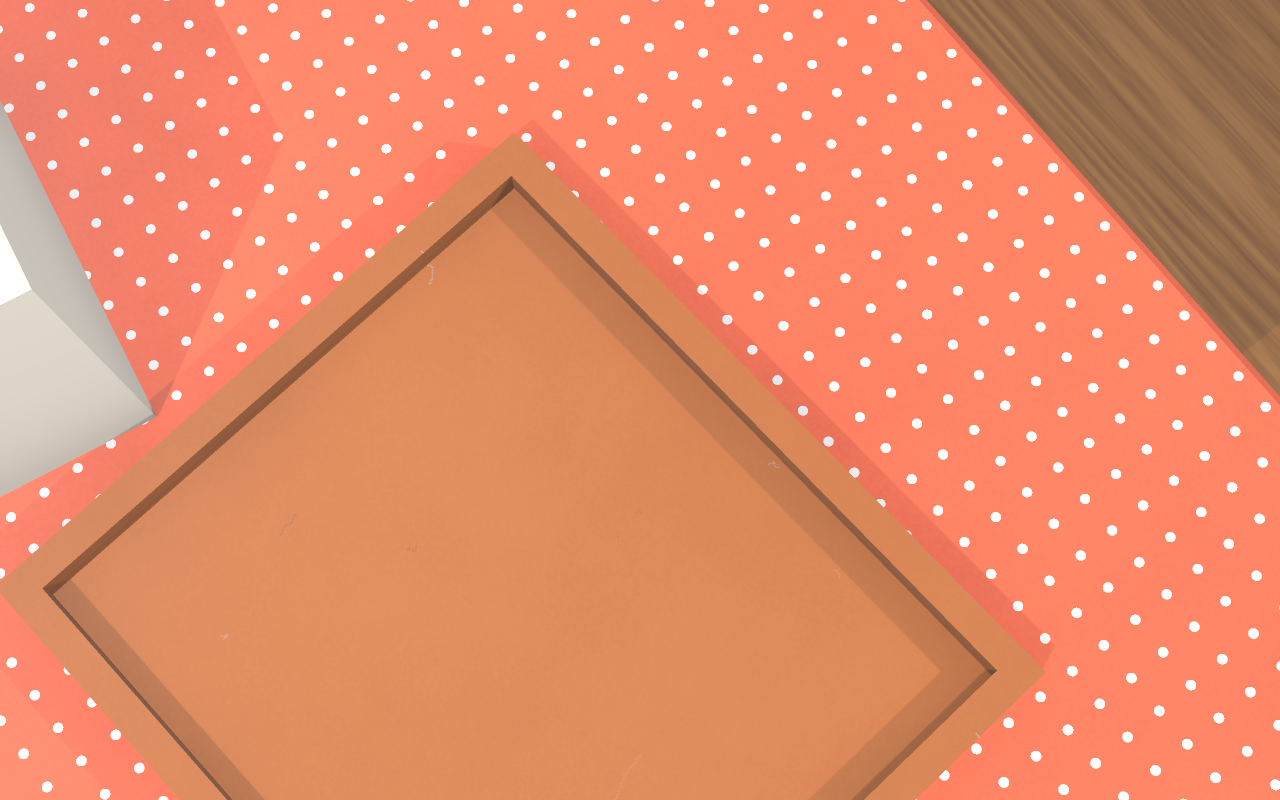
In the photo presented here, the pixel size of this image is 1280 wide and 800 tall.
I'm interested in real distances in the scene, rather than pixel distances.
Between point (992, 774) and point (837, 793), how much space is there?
3.0cm

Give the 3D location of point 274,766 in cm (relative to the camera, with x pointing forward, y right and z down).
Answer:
(41.9, -7.0, 7.0)

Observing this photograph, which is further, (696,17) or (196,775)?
(696,17)

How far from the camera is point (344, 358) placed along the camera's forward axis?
0.44 m

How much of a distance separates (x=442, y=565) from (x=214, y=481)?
0.05m

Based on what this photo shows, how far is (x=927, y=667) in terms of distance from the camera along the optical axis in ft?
1.38

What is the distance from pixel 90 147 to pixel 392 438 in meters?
0.09

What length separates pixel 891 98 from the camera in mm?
454

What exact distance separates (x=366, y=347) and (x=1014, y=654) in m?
0.14

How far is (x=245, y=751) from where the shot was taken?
1.379ft

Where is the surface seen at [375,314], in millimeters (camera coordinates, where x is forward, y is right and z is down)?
(441, -53, -17)

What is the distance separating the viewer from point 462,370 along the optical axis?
1.437 ft

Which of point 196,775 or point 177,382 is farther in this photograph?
point 177,382

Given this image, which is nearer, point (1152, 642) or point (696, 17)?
point (1152, 642)

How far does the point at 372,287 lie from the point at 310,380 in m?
0.02

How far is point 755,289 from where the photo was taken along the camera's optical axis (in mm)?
444

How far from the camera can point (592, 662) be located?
0.42 metres

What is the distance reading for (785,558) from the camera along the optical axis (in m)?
0.43

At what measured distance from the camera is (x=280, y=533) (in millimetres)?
431

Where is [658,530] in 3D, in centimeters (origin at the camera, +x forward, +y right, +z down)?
(42.9, 0.4, 2.6)

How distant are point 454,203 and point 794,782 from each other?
5.20 inches
